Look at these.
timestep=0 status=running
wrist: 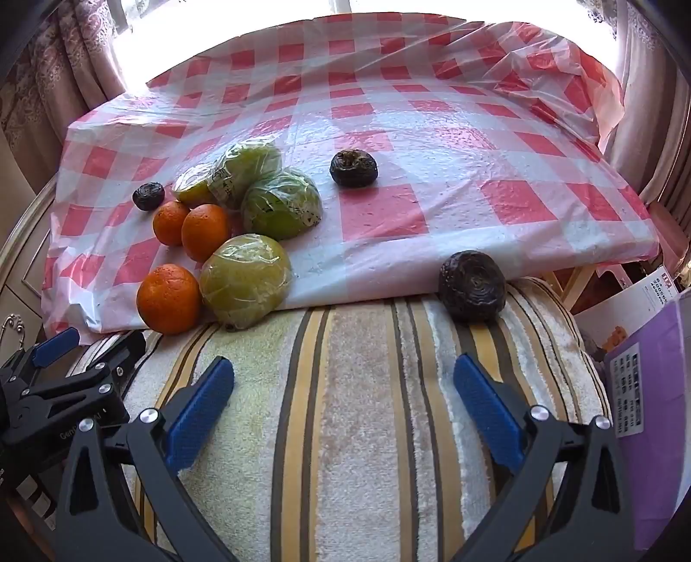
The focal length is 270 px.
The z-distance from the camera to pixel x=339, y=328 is 128 mm.
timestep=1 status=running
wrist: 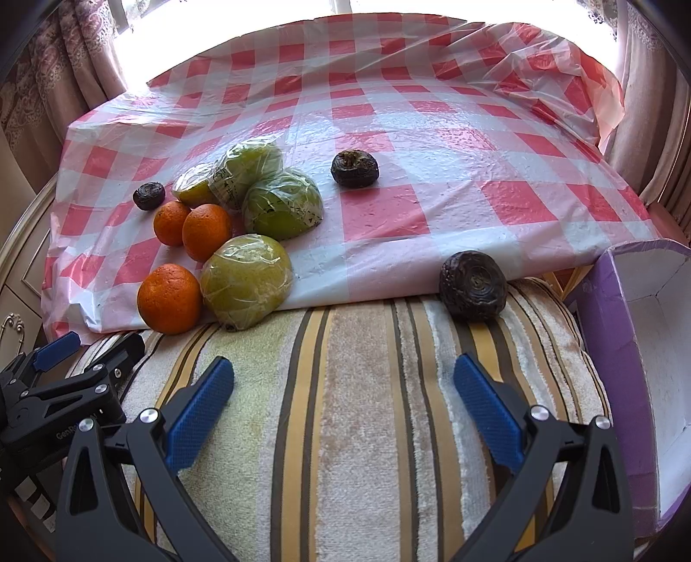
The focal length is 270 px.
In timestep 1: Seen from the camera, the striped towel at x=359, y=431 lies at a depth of 84 mm.
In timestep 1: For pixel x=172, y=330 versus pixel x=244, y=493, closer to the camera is pixel x=244, y=493.
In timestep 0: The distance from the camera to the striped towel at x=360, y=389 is 97 mm.
